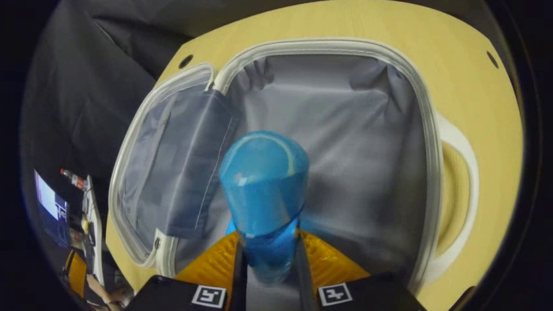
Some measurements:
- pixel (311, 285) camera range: 8.1 cm
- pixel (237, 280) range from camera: 8.6 cm
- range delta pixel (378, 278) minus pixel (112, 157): -75.9 cm
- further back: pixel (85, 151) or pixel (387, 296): Pixel (85, 151)
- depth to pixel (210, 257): 10.4 cm
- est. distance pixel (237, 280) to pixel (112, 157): 107.7 cm
